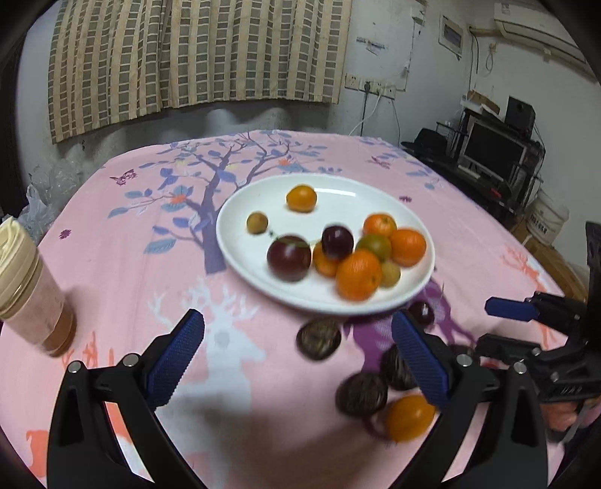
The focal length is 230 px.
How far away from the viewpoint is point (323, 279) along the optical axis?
0.228 m

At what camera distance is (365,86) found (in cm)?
99.0

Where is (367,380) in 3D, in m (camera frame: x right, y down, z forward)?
(0.050, 0.095, 0.140)

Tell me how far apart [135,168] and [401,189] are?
58.4 centimetres

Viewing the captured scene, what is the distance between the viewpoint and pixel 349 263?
0.192 meters

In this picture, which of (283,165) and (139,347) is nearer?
(139,347)

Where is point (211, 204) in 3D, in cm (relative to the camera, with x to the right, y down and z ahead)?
(-12.7, -6.3, 32.1)

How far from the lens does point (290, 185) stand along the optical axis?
34.6 centimetres

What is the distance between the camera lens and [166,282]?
0.209 metres

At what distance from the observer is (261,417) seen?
129 millimetres

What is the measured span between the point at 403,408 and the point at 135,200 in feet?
1.456

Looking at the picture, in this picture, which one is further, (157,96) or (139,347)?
(157,96)

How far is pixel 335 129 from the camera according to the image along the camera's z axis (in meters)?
1.114

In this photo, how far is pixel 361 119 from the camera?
110.8cm

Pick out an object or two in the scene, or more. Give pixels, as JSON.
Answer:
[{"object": "white plate", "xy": [240, 256]}, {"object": "capped jar", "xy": [26, 286]}, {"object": "screen", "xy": [491, 151]}]

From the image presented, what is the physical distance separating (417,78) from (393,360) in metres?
1.544

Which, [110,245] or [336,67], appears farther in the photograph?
[336,67]

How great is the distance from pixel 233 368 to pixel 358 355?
0.338 feet
